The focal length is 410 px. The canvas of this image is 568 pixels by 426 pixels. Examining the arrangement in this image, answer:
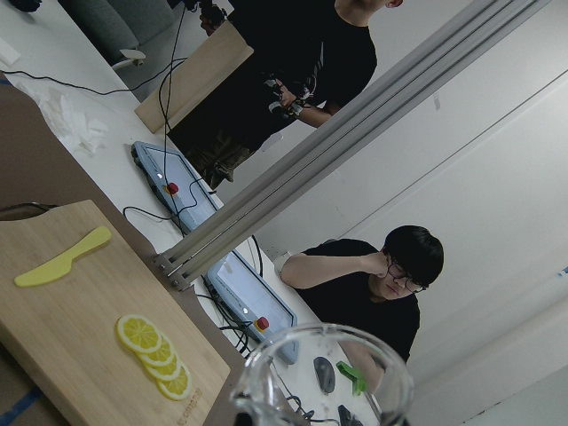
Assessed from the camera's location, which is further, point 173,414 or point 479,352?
point 479,352

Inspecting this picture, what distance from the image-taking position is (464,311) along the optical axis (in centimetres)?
257.9

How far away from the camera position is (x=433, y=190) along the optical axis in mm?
2451

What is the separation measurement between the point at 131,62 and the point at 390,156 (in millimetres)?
1513

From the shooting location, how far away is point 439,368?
2.364 m

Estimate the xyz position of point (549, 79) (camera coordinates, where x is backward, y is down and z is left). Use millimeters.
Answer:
(-2240, -725, -1451)

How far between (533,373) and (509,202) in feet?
3.094

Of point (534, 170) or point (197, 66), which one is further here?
point (534, 170)

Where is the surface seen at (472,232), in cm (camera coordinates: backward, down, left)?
(-248.1, 12.4, -113.3)

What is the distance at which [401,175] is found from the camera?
8.069 feet

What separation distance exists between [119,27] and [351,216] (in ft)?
5.499

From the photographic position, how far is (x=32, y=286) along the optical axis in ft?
1.402

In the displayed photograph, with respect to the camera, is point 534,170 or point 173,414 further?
point 534,170

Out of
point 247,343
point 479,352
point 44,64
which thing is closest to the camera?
point 247,343

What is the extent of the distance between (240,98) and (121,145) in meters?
0.580

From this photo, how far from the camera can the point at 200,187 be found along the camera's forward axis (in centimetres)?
120.6

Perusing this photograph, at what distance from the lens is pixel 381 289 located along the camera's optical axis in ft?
4.448

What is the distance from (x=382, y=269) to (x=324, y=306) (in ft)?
0.844

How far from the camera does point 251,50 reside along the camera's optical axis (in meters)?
1.208

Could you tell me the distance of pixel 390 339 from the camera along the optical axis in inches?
56.70

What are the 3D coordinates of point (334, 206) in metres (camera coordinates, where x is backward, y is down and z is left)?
(-2.561, -0.033, -0.306)

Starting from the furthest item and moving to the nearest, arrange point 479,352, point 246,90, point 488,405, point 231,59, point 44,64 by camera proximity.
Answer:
point 479,352, point 488,405, point 246,90, point 231,59, point 44,64

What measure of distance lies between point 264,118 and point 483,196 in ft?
5.047
